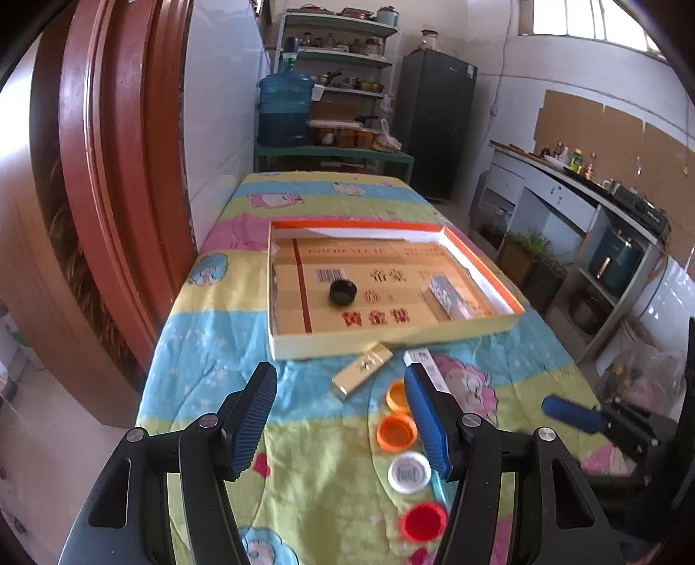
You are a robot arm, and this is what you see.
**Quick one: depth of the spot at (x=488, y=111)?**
175.3 centimeters

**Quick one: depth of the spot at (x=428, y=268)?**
37.6 centimeters

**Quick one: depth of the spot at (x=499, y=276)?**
40.3 centimeters

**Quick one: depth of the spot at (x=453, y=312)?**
29.6 centimeters

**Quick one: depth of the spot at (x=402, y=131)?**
201.0 centimeters

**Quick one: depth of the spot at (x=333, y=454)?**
17.3 centimeters

